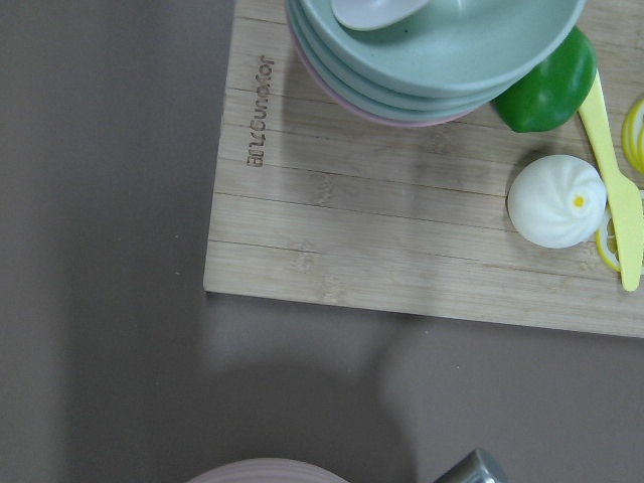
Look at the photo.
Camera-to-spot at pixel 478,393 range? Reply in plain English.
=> It's roughly 12.9 inches from the lens.
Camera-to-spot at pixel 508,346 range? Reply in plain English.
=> It's roughly 12.9 inches from the lens.
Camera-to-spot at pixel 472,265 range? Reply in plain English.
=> It's roughly 12.4 inches from the lens.
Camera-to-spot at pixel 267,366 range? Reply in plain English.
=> It's roughly 12.5 inches from the lens.
